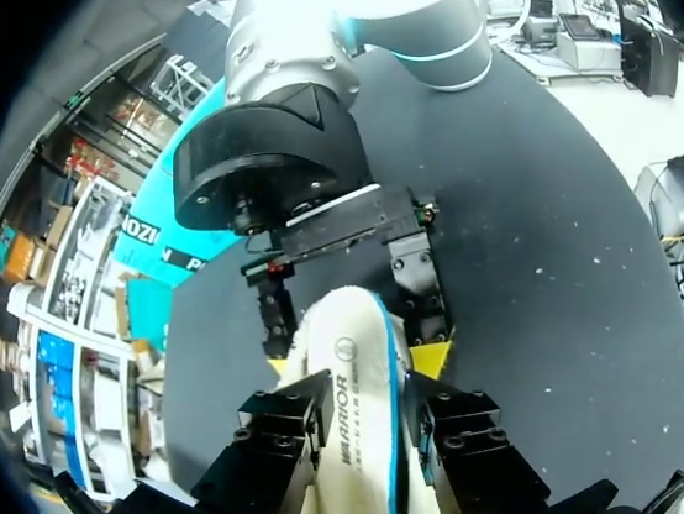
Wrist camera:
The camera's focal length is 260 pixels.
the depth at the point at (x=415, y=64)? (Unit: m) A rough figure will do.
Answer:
0.21
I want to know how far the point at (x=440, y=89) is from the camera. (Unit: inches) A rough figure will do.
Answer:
10
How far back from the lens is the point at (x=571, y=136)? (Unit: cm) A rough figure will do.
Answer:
14
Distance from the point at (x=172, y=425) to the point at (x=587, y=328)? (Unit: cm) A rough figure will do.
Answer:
51
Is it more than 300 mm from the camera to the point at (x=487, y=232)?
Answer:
no
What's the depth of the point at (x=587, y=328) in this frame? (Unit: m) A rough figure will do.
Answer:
0.10
